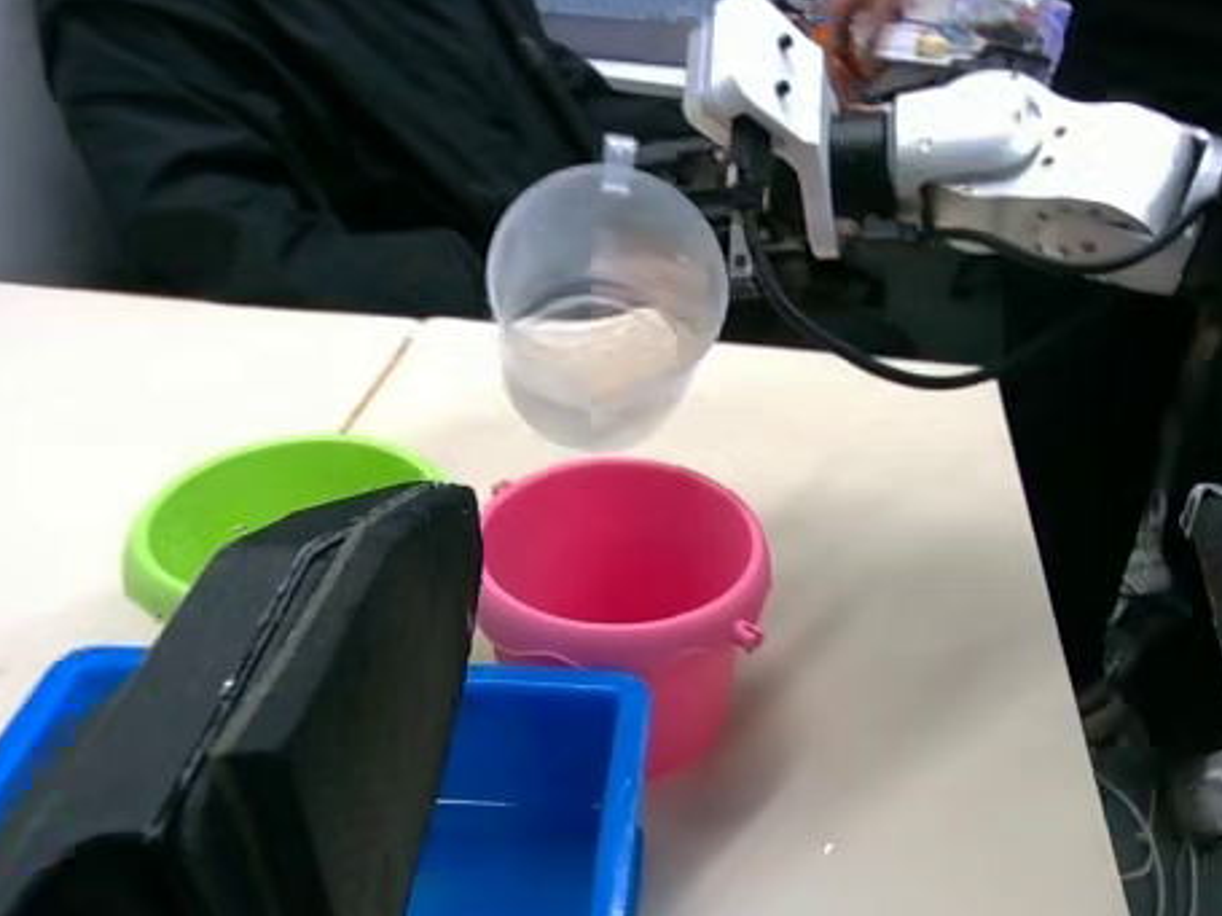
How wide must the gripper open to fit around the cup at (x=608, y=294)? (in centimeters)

9.9 cm

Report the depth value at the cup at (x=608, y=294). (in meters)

0.411 m

